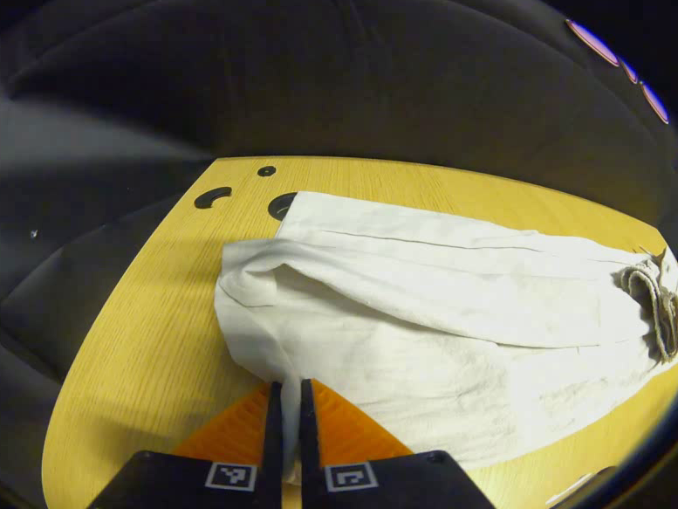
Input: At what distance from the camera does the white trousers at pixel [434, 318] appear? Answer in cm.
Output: About 15.9 centimetres.
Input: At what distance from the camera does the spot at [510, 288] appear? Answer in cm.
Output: About 18.7 centimetres.
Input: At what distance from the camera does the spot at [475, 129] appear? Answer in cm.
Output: About 28.3 centimetres.
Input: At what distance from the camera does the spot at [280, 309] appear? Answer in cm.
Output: About 16.7 centimetres.
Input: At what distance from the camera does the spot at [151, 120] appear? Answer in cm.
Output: About 25.6 centimetres.
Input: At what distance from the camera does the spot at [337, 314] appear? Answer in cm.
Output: About 16.6 centimetres.
